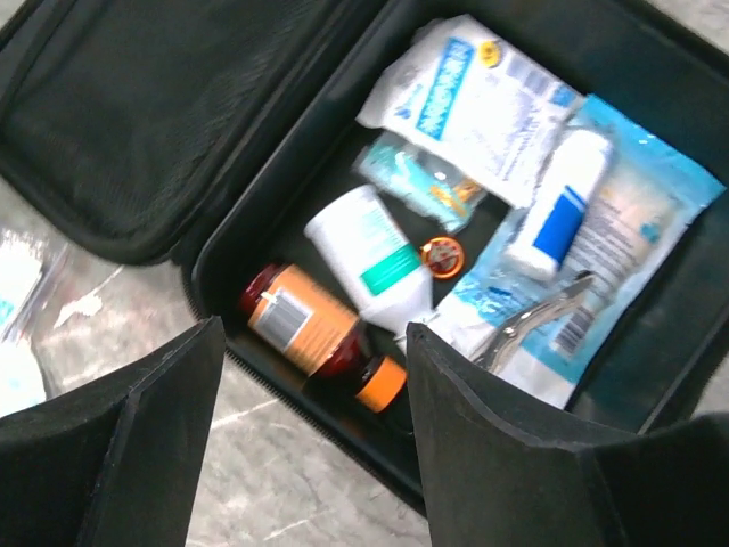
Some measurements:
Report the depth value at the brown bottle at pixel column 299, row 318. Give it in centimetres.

26.3 centimetres

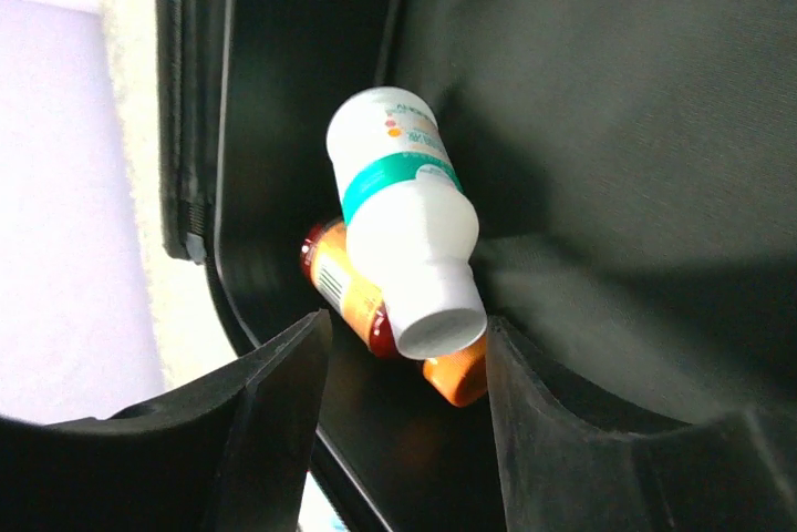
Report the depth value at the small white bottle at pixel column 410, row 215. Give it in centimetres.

14.5 centimetres

